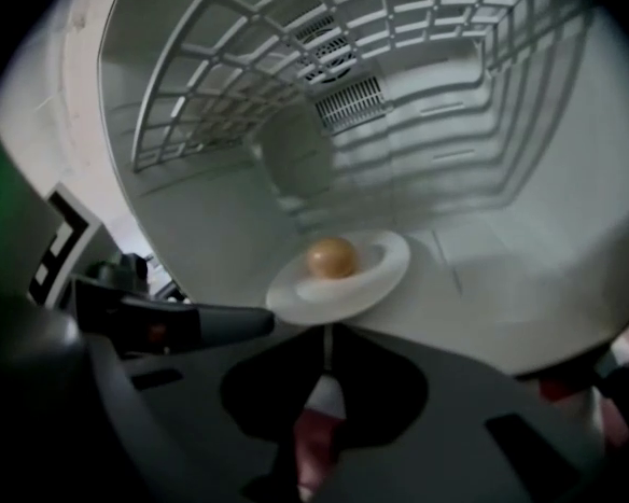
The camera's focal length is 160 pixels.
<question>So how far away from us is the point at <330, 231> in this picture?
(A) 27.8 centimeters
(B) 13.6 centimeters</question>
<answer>A</answer>
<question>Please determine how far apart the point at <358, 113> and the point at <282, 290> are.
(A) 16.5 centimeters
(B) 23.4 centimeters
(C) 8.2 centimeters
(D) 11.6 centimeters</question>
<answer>B</answer>
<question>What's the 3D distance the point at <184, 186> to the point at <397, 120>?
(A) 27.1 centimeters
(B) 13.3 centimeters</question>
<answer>A</answer>
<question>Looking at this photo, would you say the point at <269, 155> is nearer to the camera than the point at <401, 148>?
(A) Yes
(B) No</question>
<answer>B</answer>
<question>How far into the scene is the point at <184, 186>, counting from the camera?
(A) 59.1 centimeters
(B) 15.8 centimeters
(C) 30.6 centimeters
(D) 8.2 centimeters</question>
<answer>B</answer>
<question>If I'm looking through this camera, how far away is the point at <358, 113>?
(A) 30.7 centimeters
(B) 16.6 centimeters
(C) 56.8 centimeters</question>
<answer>B</answer>
